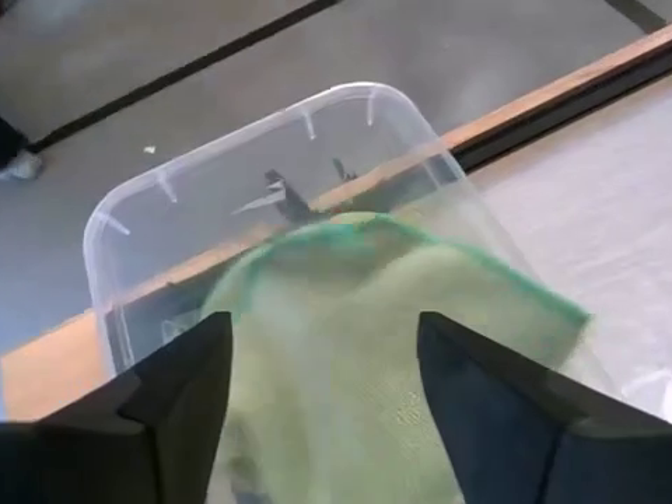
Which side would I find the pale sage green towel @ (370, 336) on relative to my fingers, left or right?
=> right
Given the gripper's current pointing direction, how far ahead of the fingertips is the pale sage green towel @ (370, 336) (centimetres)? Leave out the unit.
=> 7.2
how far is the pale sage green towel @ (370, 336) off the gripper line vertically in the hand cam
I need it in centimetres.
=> down by 4.2
